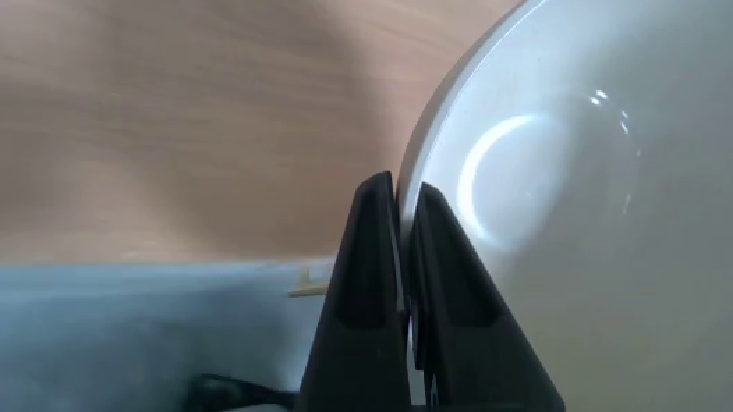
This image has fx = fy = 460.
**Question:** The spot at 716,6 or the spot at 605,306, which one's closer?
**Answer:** the spot at 716,6

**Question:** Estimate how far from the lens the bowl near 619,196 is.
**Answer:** approximately 16.9 centimetres

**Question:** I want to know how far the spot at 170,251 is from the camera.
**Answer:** approximately 15.8 centimetres

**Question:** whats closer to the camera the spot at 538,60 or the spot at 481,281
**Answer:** the spot at 481,281

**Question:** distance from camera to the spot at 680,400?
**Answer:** approximately 14.5 centimetres

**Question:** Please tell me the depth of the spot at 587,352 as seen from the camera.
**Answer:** approximately 15.9 centimetres

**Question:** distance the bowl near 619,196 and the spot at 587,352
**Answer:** approximately 5.8 centimetres

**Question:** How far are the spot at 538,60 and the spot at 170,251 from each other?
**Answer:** approximately 13.5 centimetres

